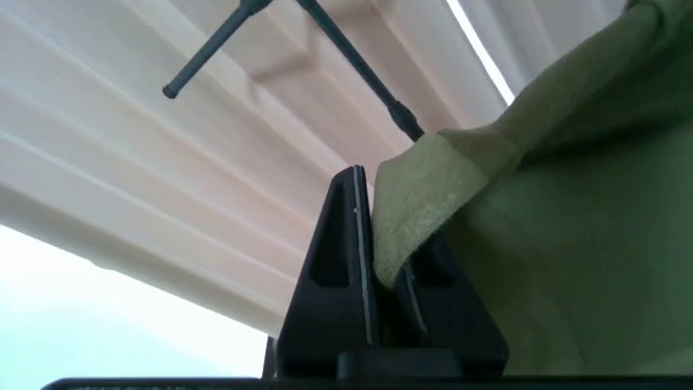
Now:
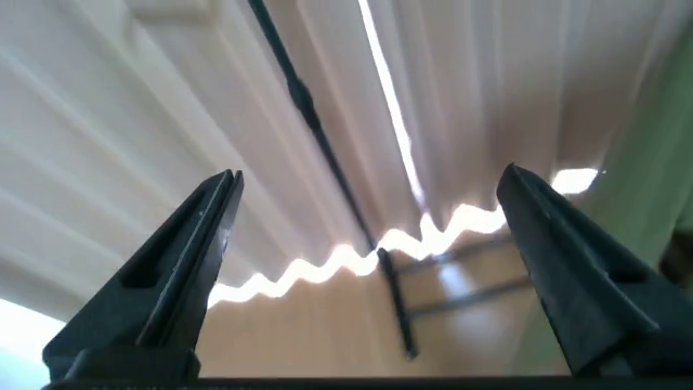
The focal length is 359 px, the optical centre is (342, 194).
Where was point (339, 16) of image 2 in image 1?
[430, 23]
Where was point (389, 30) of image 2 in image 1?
[486, 22]
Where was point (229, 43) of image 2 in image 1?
[331, 77]
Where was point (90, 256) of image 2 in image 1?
[254, 271]
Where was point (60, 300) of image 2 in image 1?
[239, 306]
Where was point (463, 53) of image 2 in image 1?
[586, 18]
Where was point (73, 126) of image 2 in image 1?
[225, 172]
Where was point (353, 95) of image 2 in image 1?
[460, 95]
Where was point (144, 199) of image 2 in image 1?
[286, 222]
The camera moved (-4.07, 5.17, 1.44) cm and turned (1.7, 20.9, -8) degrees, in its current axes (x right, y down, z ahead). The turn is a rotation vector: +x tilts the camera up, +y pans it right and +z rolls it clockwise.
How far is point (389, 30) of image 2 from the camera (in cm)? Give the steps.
Same point in image 1: (486, 22)
Lens distortion: small
With the camera's turn undone = (486, 22) rotated by (-1.7, -20.9, 8) degrees = (367, 59)
Disparity in y = 59 - 30 = 29 px
Pixels from centre = 59 - 194 = -135 px
Depth = (focal length * move down - pixels from centre * move ahead) / disparity = (359 * 5.17 - (-135) * 1.44) / 29 = (1856.03 - (-194.4)) / 29 = 2050.43 / 29 = 70.7 cm
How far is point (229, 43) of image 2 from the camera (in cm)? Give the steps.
Same point in image 1: (331, 77)
Lens distortion: small
With the camera's turn undone = (331, 77) rotated by (-1.7, -20.9, 8) degrees = (211, 71)
Disparity in y = 71 - 43 = 28 px
Pixels from centre = 71 - 194 = -123 px
Depth = (focal length * move down - pixels from centre * move ahead) / disparity = (359 * 5.17 - (-123) * 1.44) / 28 = (1856.03 - (-177.12)) / 28 = 2033.15 / 28 = 72.6 cm
